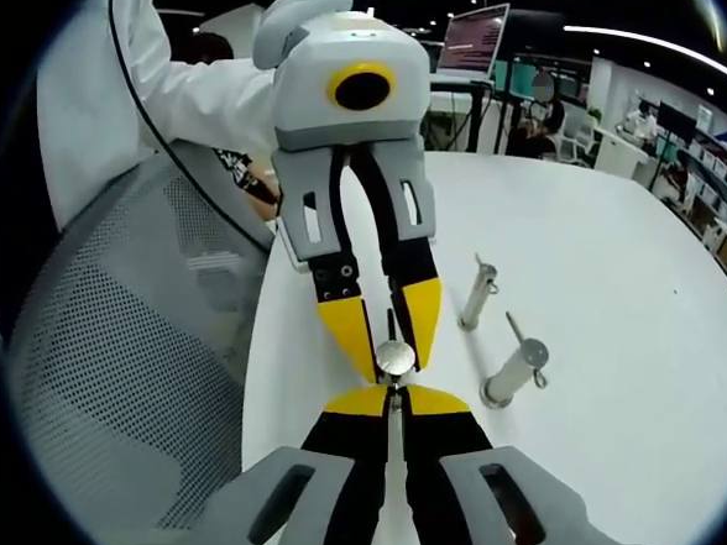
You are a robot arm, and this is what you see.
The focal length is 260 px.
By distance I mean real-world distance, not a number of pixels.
est. distance the spot at (212, 342) to the spot at (161, 256): 9.4 centimetres.
estimated depth of the spot at (228, 394): 20.7 centimetres.
distance camera to the spot at (527, 294): 22.5 centimetres.
the spot at (236, 162) vs the spot at (413, 190) closest: The spot at (413, 190).
the spot at (545, 236) camera range: 29.2 centimetres.
direct distance the spot at (545, 236)–the spot at (236, 162): 88.7 centimetres.
the spot at (212, 342) vs the spot at (161, 256) farther: The spot at (212, 342).
the spot at (228, 394) / the spot at (413, 190) distance: 23.5 centimetres.
